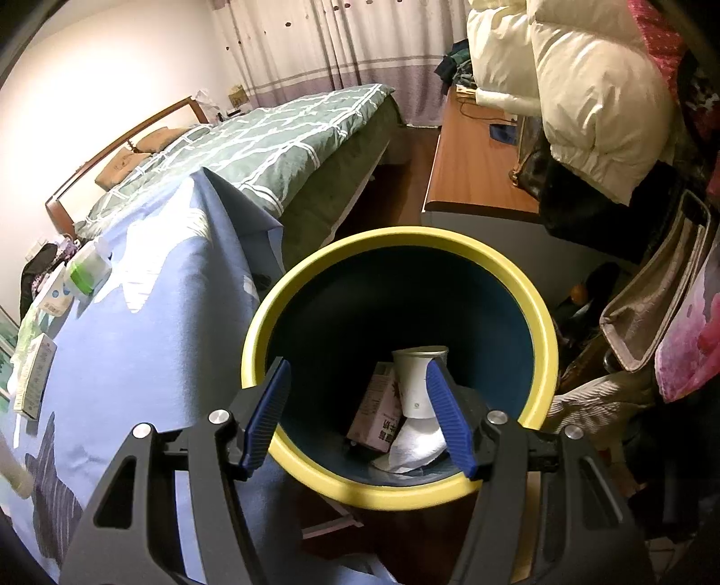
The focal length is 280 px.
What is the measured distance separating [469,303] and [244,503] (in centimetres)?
25.5

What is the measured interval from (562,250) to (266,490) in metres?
0.606

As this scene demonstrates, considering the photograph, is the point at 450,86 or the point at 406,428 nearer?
the point at 406,428

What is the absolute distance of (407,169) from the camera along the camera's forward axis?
1.903 meters

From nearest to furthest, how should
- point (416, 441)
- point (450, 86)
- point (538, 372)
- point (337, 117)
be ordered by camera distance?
point (538, 372)
point (416, 441)
point (337, 117)
point (450, 86)

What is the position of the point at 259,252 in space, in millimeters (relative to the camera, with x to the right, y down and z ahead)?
(-203, -88, 546)

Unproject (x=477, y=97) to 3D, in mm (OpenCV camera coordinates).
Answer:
(146, -239, 250)

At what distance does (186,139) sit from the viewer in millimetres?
1799

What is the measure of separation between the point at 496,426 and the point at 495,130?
35.62 inches

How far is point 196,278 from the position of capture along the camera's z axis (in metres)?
0.215

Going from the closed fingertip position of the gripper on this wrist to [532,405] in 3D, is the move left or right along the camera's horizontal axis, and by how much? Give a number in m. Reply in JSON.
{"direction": "right", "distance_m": 0.108}

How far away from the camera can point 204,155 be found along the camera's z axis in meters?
1.278

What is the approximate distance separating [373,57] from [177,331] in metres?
2.950

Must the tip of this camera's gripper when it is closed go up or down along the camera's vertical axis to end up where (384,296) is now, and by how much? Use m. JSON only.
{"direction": "up", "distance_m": 0.034}

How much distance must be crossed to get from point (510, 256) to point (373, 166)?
113.6 centimetres

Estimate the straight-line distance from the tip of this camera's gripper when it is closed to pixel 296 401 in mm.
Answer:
131

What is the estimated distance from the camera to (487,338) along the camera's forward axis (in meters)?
0.251

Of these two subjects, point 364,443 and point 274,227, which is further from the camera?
point 274,227

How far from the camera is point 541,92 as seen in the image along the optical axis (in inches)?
5.60

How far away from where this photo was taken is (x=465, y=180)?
0.545 metres

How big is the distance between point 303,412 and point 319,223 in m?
0.859

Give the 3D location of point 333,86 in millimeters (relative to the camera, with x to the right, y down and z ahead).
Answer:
(-247, -2197, 2306)

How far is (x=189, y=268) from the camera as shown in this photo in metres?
0.220

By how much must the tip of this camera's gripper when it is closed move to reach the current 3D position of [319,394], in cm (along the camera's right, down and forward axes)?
(-4.1, 6.9, 14.9)

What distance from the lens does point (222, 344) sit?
20.1cm

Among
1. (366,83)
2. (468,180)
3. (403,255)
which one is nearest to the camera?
(403,255)

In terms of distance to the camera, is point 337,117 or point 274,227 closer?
point 274,227
